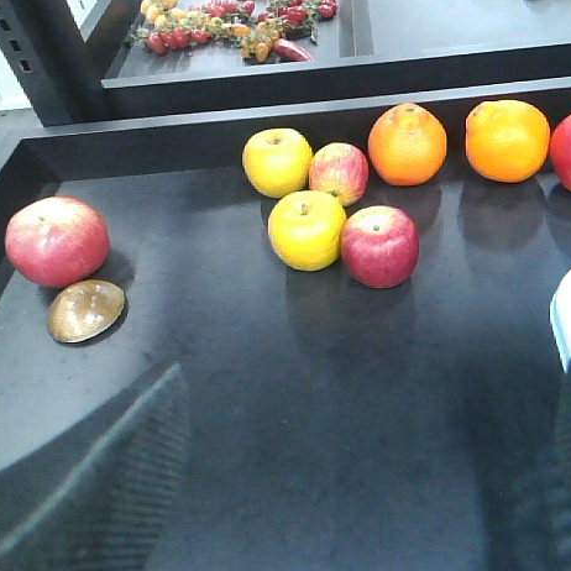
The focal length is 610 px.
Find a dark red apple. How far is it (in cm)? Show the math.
Pixel: (58, 236)
Edge pixels: (37, 200), (77, 281)
Span in the image = sqrt((77 - 37)^2 + (281 - 200)^2) = 90 px
Real span: about 9.0 cm
Depth = focal length * real span / span in the image = 610 * 9.0 / 90 = 61.0 cm
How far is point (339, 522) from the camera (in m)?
0.451
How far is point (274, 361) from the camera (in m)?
0.559
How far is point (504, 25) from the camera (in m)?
0.995
